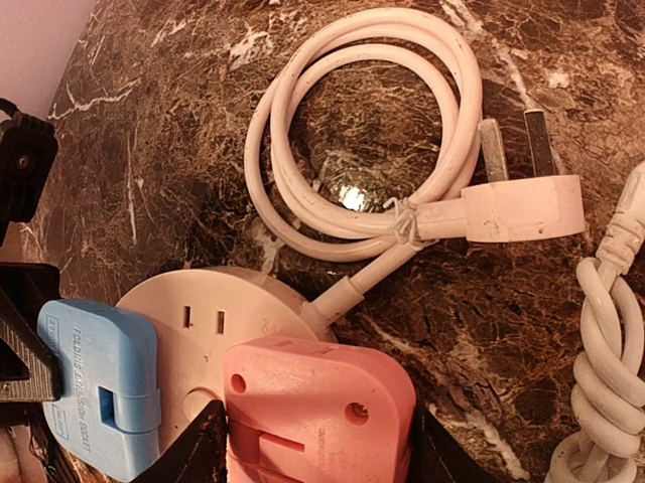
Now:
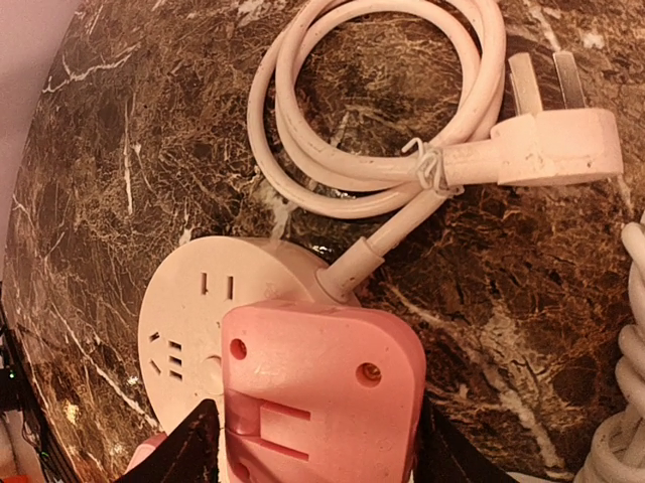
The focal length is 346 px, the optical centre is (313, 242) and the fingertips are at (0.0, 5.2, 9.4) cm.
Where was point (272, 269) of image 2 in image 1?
[269, 306]
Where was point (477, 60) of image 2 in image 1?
[455, 112]
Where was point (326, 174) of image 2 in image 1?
[315, 222]
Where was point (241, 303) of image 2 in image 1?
[237, 339]
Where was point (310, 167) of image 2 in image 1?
[303, 215]
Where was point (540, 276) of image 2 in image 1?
[501, 307]
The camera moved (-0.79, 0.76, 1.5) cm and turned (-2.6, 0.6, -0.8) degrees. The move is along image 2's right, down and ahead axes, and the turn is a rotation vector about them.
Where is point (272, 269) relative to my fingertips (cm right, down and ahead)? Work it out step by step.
In image 1: (269, 306)
Lens distortion: small
Without the rotation = (269, 306) rotated by (2.6, -0.6, 0.8) degrees = (265, 289)
Parallax in y = 289 - 269 = 20 px
Pixels from centre = 289 - 242 = 47 px
Depth = (focal length · move down - pixels from centre · move ahead) / parallax = (346 · 0.76 - 47 · 1.5) / 20 = (262.96 - 70.5) / 20 = 192.46 / 20 = 9.6 cm
Right of the camera = (x - centre x) · depth / focal length = (272 - 313) · 9.6 / 346 = -1.1 cm
Down from the camera = (y - centre y) · depth / focal length = (269 - 242) · 9.6 / 346 = 0.7 cm
From the fingertips = (right, down, depth) - fingertips = (-1.1, 0.7, 9.6) - (0.0, 5.2, 9.4) = (-1.1, -4.5, 0.2) cm
Would the fingertips close on that exact spot? no
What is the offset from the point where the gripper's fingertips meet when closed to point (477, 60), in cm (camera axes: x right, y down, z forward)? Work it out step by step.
In image 1: (455, 112)
Lens distortion: too large to triangulate
Depth ≈ 9.5 cm
Right of the camera ≈ 5.4 cm
Down from the camera ≈ -6.0 cm
From the fingertips = (right, down, depth) - fingertips = (5.4, -6.0, 9.5) - (0.0, 5.2, 9.4) = (5.4, -11.2, 0.1) cm
Would the fingertips close on that exact spot? no
